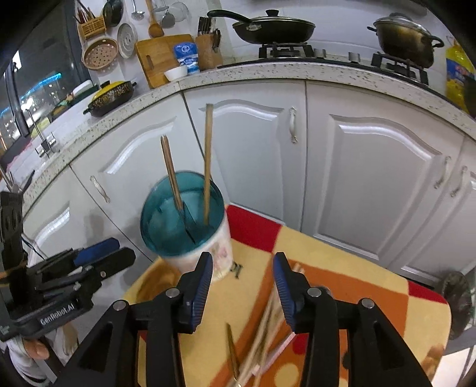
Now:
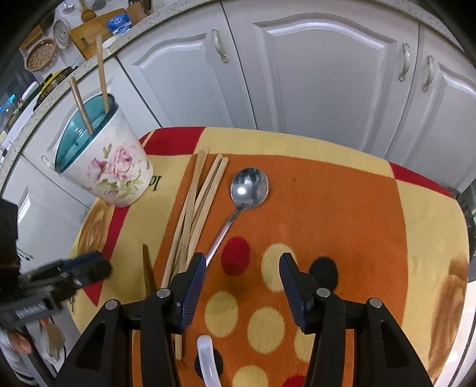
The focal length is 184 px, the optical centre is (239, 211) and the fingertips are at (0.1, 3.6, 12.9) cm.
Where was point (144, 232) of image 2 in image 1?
[228, 314]
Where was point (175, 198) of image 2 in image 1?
[258, 293]
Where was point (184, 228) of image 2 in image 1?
[268, 322]
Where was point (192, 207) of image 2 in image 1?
[276, 307]
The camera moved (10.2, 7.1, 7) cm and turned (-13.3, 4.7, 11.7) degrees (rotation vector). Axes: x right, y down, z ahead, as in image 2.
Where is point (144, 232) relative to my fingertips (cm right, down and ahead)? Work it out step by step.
Match in image 1: (228, 314)
Lens distortion: too large to triangulate
Depth ≈ 20.2 cm
Right of the camera ≈ -11.6 cm
Down from the camera ≈ 2.5 cm
Offset = (right, down, depth) - fingertips = (-11.6, 2.5, 20.2) - (0.1, 3.6, 12.9) = (-11.7, -1.1, 7.3) cm
Would the fingertips close on that exact spot? no
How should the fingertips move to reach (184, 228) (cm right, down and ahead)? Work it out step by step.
Match in image 1: (268, 322)
Lens distortion: too large to triangulate
Depth ≈ 18.1 cm
Right of the camera ≈ -5.7 cm
Down from the camera ≈ 1.7 cm
Offset = (right, down, depth) - fingertips = (-5.7, 1.7, 18.1) - (0.1, 3.6, 12.9) = (-5.8, -1.9, 5.2) cm
Would the fingertips close on that exact spot? no
